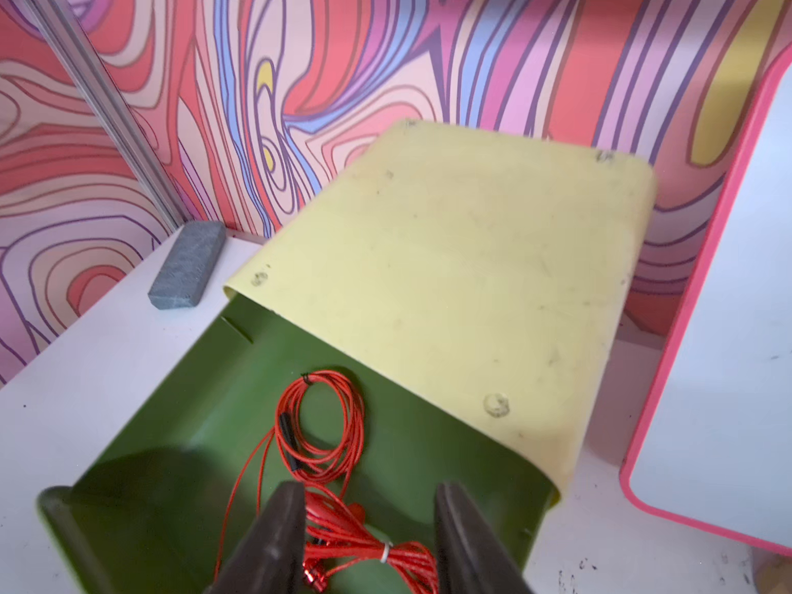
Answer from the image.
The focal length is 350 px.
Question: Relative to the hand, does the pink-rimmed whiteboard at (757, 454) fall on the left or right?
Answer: right

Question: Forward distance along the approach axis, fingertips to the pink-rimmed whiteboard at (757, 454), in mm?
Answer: 92

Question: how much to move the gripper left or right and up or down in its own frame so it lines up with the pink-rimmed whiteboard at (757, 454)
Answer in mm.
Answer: right by 236, then down by 84

